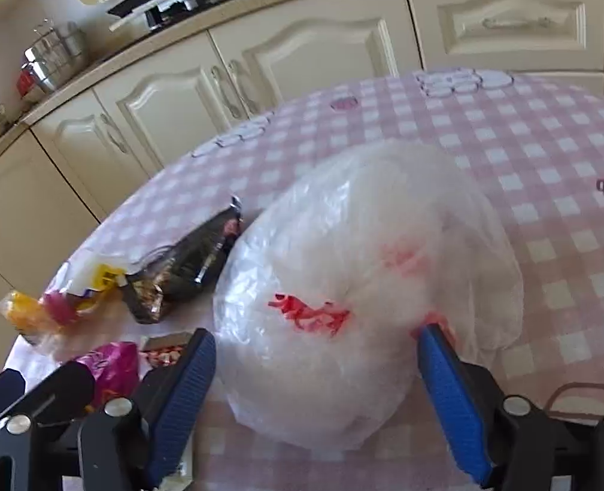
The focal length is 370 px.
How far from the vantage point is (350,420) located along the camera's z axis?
107mm

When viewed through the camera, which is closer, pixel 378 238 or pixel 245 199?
pixel 378 238

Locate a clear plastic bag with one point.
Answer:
(372, 306)

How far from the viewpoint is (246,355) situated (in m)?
0.116

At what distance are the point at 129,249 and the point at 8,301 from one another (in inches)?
3.95

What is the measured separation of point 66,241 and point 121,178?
34.8 centimetres

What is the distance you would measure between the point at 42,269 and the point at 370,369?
1307 millimetres

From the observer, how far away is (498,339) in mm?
119

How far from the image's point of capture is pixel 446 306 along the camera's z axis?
0.365 ft

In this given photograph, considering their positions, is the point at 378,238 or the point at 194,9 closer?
the point at 378,238

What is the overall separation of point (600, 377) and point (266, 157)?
0.803 feet

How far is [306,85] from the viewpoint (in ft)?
2.387

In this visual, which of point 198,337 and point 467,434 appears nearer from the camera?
point 467,434

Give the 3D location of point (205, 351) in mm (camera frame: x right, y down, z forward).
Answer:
(-30, 33, 110)

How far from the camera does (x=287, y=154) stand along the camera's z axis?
0.853 feet

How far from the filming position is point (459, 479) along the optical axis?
9.6 centimetres

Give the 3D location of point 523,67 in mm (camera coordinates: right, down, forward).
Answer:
(431, -348, 567)

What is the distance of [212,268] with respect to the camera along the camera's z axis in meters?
0.191
